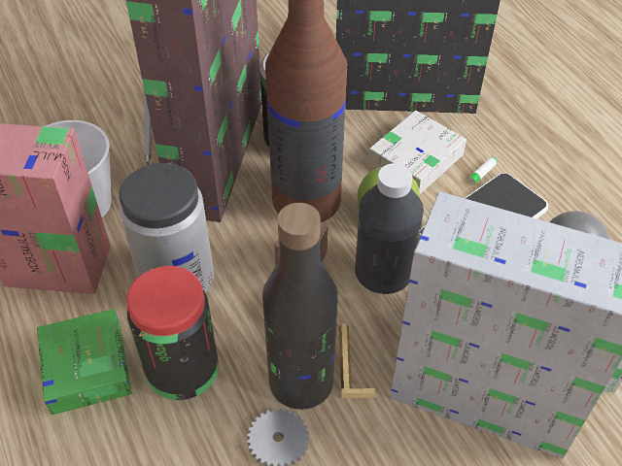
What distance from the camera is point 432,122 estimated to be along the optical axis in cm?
92.4

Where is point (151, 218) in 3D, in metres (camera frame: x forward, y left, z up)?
(0.689, 0.137, 0.012)

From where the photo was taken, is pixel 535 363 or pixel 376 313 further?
pixel 376 313

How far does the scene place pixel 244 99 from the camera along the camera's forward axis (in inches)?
34.85

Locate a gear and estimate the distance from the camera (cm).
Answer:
(272, 429), 70.3 cm

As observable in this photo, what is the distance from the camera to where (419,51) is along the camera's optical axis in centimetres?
90.5

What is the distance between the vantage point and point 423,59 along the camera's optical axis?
913mm

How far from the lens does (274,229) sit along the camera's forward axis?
85.7 cm

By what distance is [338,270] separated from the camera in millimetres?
823

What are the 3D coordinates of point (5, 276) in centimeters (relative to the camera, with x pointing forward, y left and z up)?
(79.2, 30.2, -4.3)

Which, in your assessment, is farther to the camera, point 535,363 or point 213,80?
point 213,80

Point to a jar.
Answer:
[173,332]

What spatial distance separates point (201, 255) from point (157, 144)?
12.2 cm

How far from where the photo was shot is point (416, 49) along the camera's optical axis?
0.902m

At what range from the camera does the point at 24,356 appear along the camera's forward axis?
0.757 m

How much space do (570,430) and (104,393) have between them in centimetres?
40.3

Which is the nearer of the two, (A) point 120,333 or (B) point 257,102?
(A) point 120,333

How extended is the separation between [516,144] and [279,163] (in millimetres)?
307

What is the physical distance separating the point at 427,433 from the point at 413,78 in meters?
0.424
